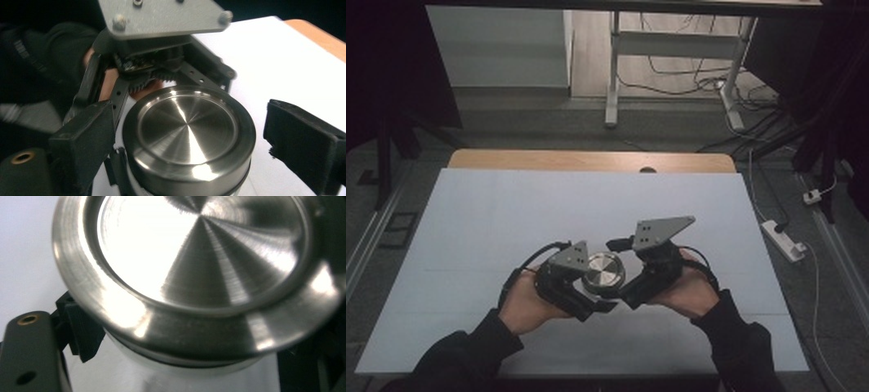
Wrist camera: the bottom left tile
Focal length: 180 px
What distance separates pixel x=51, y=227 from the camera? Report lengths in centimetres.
Somewhere near 26.5 centimetres.
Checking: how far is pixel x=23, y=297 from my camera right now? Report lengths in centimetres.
Somewhere near 20.2 centimetres.
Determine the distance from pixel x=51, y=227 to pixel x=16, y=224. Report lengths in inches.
The distance is about 1.9 inches.
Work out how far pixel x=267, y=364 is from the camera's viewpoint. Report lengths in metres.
Its depth is about 0.185 metres.
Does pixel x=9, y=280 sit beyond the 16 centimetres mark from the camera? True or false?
True
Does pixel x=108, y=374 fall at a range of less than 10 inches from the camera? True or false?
True
